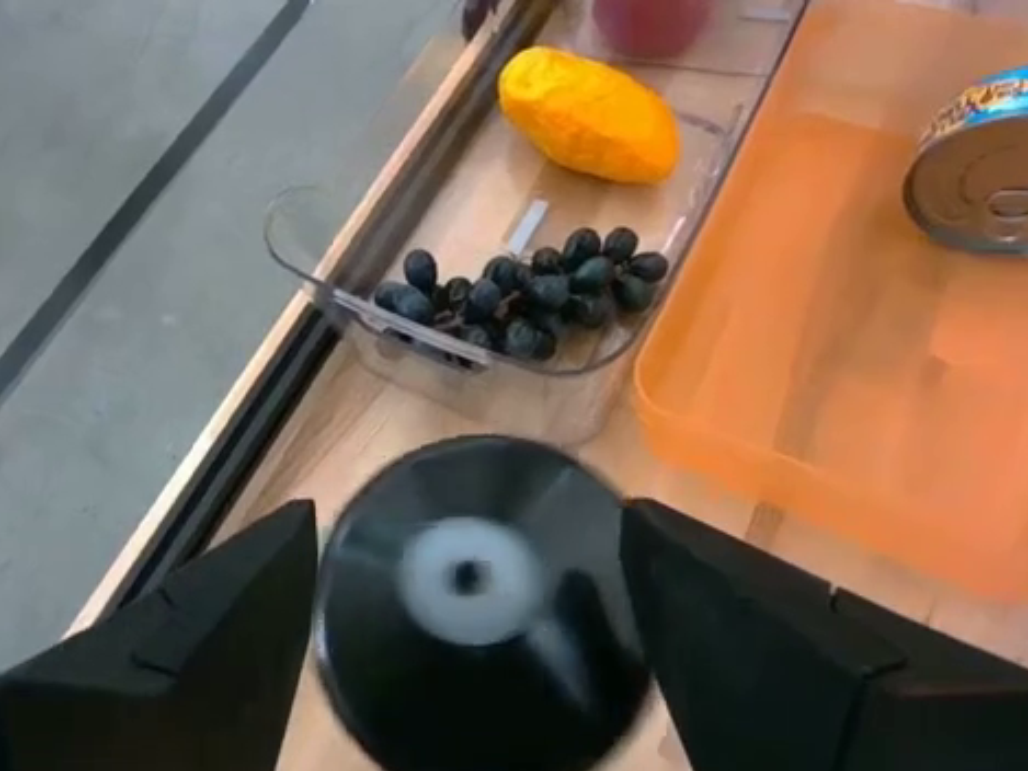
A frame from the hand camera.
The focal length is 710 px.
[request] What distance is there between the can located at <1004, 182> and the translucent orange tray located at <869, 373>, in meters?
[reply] Best guess: 0.100 m.
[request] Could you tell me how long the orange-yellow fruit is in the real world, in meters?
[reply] Roughly 0.105 m.
